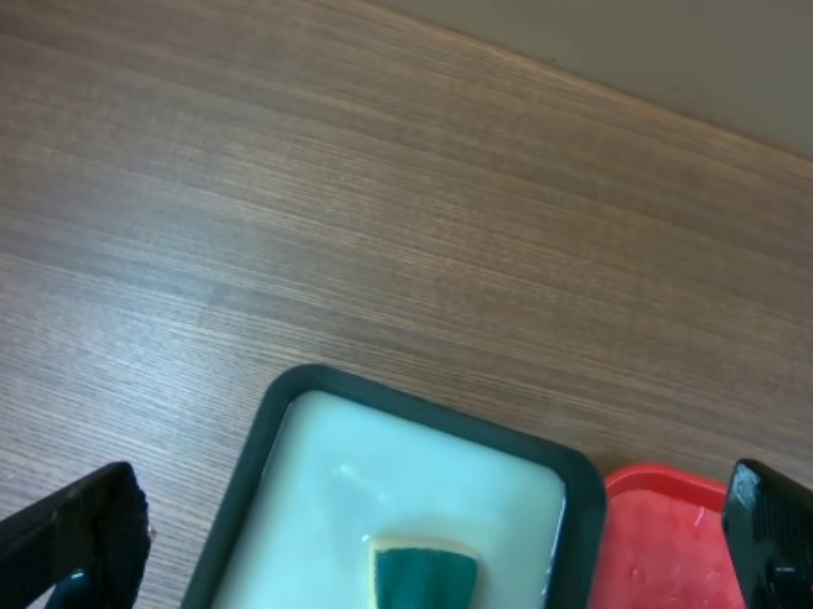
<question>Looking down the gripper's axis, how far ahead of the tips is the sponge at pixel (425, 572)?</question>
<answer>12.6 cm</answer>
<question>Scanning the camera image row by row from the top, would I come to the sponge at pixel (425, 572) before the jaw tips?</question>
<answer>no</answer>
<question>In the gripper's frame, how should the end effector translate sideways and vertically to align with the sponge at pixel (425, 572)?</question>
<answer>0.5 cm to the left / 18.2 cm down</answer>
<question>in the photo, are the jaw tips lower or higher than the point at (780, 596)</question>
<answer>higher</answer>
